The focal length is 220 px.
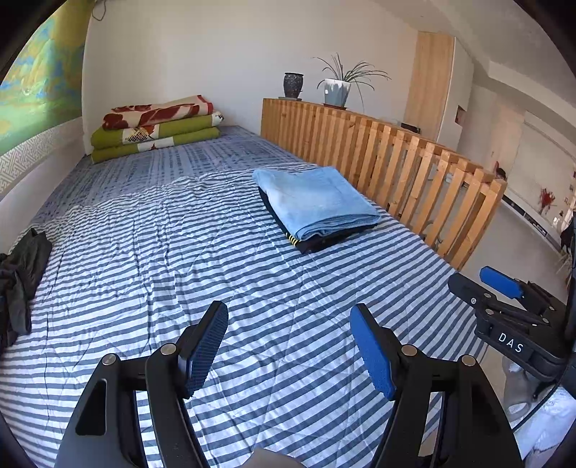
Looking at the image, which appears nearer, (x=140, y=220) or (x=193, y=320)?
(x=193, y=320)

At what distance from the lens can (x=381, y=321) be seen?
38.7 centimetres

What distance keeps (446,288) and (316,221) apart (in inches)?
15.30

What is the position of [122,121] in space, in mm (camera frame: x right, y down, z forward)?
(-1116, -830, 1017)

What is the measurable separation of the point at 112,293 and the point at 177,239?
0.216 meters

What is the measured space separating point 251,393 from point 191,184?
73.5 cm

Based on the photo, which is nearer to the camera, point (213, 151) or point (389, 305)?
point (389, 305)

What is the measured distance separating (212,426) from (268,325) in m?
0.201

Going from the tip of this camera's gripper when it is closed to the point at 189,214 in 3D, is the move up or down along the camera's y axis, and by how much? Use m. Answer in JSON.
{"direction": "up", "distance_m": 0.123}

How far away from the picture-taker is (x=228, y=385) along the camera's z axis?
27.8 cm

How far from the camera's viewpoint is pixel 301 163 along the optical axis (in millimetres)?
1027

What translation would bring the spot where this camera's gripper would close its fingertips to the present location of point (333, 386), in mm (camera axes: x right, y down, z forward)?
(72, 187, 158)

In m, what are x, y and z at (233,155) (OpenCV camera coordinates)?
(-0.279, -0.462, 1.065)

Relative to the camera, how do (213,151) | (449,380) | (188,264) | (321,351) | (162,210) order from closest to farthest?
(449,380), (321,351), (188,264), (162,210), (213,151)

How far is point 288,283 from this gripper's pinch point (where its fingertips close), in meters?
0.319

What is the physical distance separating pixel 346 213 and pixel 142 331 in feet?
1.733

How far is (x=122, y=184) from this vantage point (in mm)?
759

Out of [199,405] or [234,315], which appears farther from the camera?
[234,315]

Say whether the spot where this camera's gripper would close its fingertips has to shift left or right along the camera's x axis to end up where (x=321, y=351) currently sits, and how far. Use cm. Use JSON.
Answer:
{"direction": "right", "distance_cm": 5.7}

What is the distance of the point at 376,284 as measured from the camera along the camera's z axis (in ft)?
1.515

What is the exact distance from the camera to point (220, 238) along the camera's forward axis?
0.532m

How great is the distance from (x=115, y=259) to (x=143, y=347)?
273 millimetres

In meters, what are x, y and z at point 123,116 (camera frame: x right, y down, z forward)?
(-1.120, -0.871, 1.012)

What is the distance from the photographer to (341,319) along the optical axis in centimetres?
38.9

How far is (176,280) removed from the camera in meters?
0.418

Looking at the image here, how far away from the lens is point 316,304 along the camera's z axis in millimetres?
410

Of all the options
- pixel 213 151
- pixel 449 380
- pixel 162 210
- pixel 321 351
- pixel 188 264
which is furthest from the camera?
pixel 213 151
